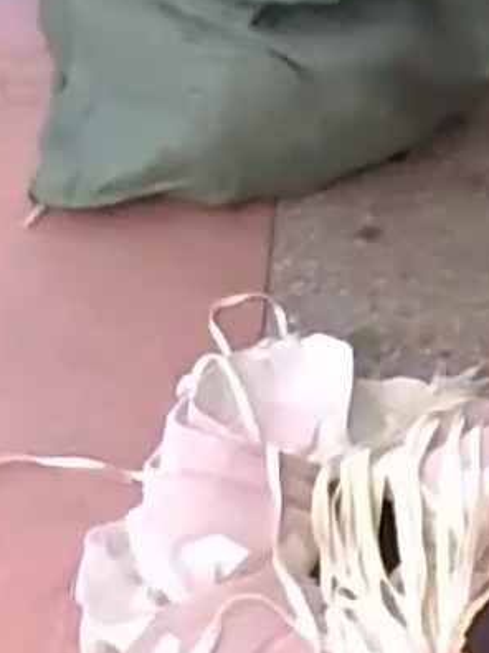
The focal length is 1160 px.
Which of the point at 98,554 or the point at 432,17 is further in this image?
the point at 432,17

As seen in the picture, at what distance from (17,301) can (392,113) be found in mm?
434

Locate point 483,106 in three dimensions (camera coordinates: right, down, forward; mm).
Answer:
(290, -267, 1384)

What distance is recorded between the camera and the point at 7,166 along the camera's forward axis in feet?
4.964

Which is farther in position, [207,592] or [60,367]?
[60,367]

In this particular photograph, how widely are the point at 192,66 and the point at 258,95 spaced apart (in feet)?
0.249

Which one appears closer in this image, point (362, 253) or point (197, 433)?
point (197, 433)

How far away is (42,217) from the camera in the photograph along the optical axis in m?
1.300

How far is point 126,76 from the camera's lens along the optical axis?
1281mm

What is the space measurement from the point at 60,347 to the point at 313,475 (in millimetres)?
370

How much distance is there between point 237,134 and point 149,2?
0.182 m

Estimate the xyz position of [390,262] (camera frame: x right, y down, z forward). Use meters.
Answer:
(0.162, -0.071, 1.272)

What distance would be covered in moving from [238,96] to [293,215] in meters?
0.147

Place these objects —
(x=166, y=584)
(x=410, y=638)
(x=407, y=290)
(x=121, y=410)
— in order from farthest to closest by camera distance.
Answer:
(x=407, y=290) → (x=121, y=410) → (x=166, y=584) → (x=410, y=638)

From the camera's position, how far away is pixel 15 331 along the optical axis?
1.178 metres

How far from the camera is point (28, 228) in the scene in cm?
129.7

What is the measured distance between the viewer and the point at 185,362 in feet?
3.782

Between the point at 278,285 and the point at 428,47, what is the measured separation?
0.295 m

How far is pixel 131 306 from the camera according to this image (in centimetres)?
121.7

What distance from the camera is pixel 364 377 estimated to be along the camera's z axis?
3.782ft

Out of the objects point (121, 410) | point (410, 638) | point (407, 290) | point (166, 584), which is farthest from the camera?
point (407, 290)

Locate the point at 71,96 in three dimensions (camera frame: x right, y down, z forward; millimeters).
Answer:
(-196, -262, 1334)

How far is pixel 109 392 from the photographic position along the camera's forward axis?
1.141 metres
